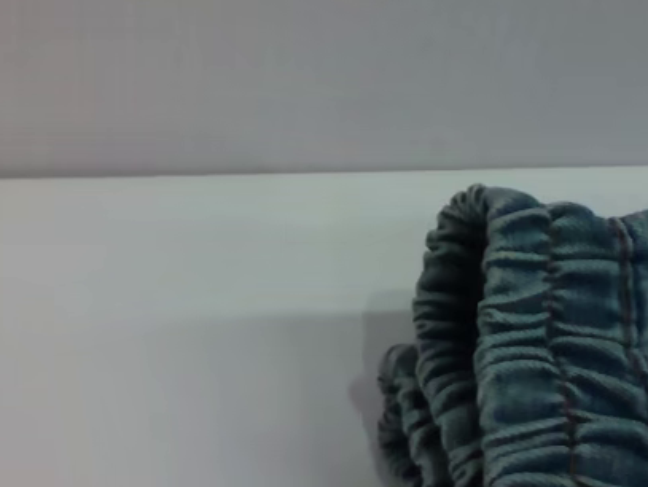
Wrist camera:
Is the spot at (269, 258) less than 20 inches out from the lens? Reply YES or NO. YES
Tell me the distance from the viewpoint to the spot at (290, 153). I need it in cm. I'd say 33.3 centimetres.
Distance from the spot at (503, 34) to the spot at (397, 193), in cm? I'd say 6.5 centimetres.
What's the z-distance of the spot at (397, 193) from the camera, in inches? The depth is 13.3 inches.
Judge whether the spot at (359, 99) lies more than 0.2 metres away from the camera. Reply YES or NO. YES
